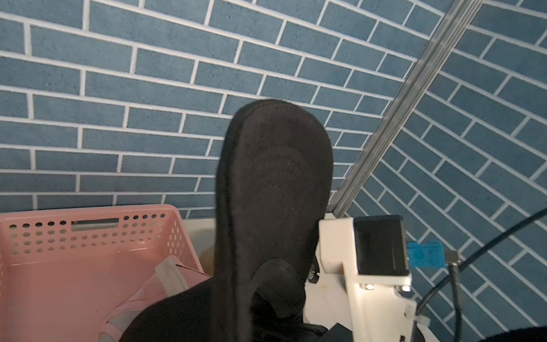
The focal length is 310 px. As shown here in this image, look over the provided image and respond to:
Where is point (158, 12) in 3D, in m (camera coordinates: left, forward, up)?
(0.152, 0.380, 0.192)

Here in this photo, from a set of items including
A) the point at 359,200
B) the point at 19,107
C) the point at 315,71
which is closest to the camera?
the point at 19,107

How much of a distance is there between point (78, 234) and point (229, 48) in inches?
13.60

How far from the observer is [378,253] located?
162mm

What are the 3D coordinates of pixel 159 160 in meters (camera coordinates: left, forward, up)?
(0.202, 0.508, 0.016)

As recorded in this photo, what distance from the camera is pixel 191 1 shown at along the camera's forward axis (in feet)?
1.291

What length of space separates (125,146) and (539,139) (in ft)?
2.171

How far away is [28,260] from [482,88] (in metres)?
0.795

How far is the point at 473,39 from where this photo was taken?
25.02 inches

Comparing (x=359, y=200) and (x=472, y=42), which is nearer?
(x=472, y=42)

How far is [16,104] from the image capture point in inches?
13.59

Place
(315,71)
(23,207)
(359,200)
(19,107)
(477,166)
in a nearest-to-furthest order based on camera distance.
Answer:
(19,107) < (23,207) < (315,71) < (477,166) < (359,200)

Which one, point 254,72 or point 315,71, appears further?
point 315,71

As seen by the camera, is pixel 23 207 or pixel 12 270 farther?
pixel 23 207

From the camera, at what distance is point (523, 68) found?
586 millimetres

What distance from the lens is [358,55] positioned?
1.973 feet

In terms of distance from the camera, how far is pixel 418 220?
70.9 cm

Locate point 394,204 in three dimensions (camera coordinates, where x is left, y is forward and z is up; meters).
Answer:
(-0.262, 0.746, -0.072)

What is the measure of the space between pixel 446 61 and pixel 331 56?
0.251 meters

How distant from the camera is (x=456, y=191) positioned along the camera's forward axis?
2.156ft

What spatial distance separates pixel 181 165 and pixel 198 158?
0.109 feet

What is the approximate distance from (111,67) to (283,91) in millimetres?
293

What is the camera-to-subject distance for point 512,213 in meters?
0.595
